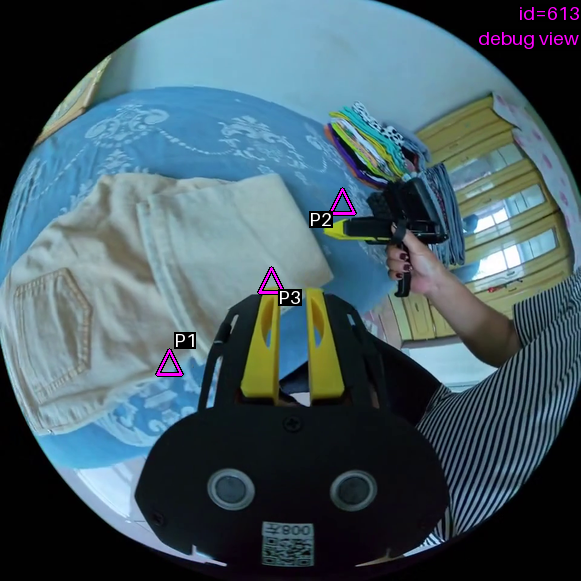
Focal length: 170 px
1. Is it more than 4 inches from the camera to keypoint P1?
yes
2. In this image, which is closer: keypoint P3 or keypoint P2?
keypoint P3
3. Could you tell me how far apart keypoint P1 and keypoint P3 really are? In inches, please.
9.8
